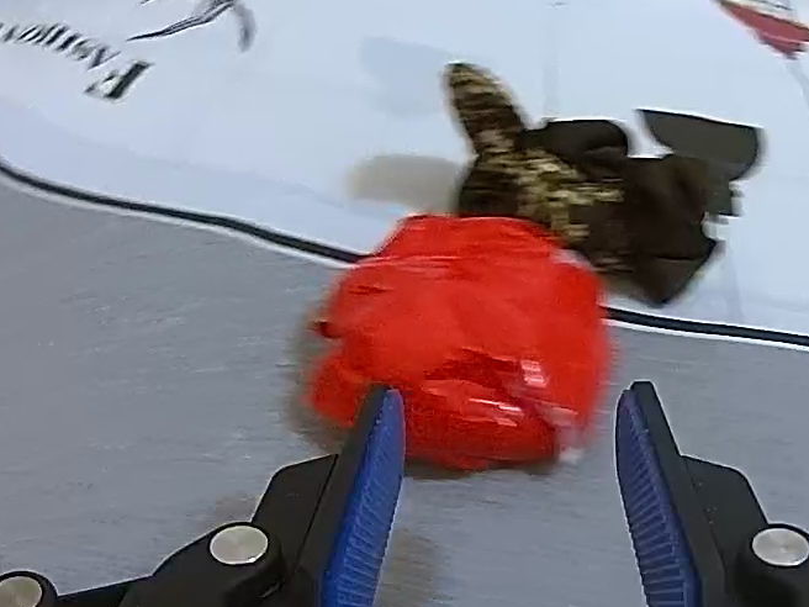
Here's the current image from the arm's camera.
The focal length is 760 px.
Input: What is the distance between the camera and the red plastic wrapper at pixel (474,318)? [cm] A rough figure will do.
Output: 18 centimeters
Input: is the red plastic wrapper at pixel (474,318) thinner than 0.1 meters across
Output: Yep
